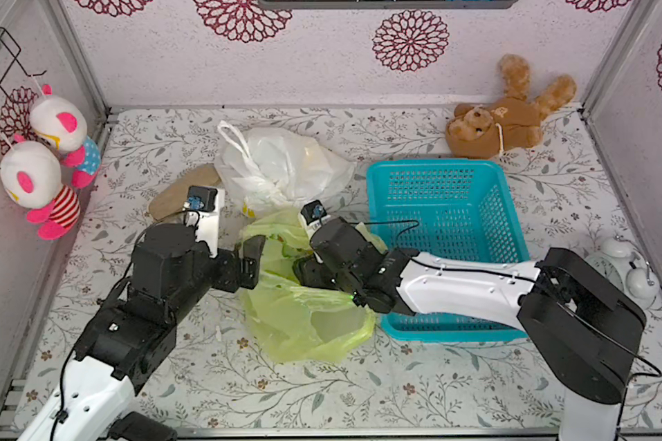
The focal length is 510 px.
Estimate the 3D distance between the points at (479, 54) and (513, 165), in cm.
26.5
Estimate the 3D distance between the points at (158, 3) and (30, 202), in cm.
47.0
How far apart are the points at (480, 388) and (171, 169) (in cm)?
74.2
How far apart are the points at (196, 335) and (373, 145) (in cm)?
55.0
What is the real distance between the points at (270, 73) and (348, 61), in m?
0.18
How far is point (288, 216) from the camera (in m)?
0.85
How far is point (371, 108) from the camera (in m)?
1.25
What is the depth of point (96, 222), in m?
1.04
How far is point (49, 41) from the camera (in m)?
1.07
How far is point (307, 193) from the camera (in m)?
1.00
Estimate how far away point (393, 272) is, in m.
0.66
